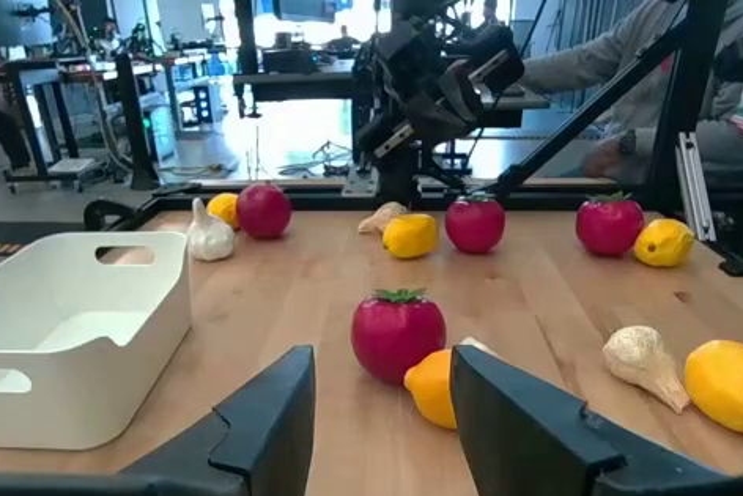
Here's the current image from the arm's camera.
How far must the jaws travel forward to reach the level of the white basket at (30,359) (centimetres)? 16.2 centimetres
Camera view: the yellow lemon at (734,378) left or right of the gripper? Right
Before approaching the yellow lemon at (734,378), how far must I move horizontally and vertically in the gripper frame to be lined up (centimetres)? 23.3 centimetres right and 10.3 centimetres down
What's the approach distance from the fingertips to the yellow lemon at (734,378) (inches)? 7.0 inches
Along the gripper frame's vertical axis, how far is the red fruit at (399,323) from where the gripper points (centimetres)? 8.8 centimetres down
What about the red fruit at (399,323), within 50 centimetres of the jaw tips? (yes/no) Yes
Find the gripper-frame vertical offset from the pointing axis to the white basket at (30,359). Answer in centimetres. 8.2 centimetres down
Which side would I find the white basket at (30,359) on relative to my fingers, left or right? Left
